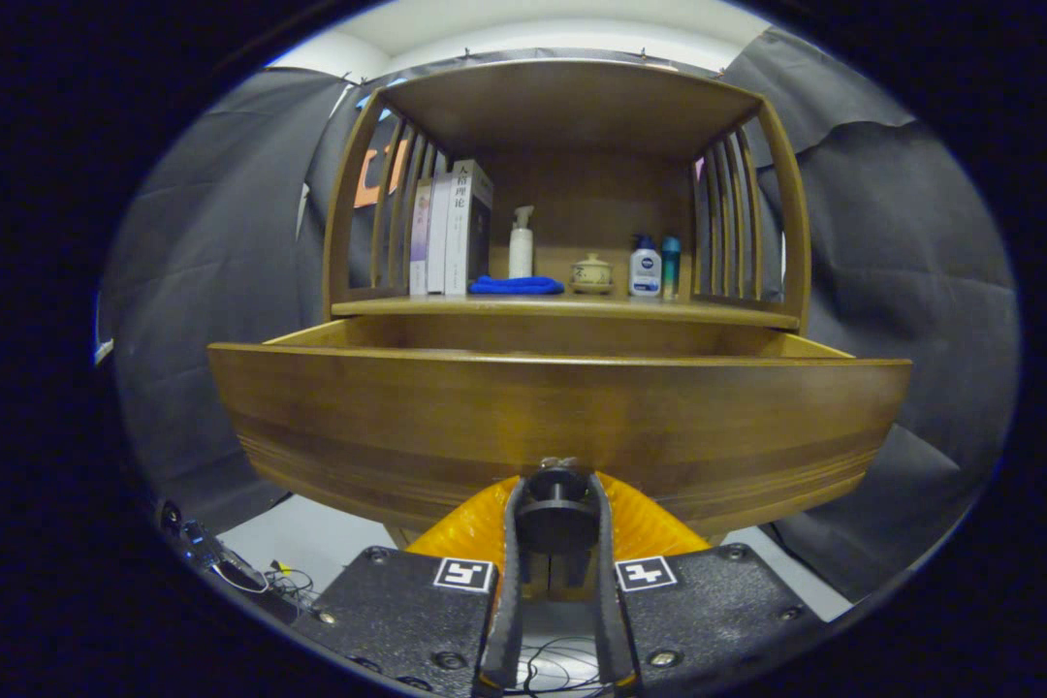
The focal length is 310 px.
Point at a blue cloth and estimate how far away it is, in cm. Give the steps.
Position in the image: (534, 284)
Edge pixels: (471, 284), (562, 286)
Apparent span = √((562 - 471)² + (286 - 284)²) = 91 px
Real span ≈ 14.5 cm
Distance from the camera = focal length × real span / apparent span = 310 × 14.5 / 91 = 49.4 cm
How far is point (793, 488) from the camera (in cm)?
14.8
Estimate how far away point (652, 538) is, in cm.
8.0
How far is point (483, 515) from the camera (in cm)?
9.9
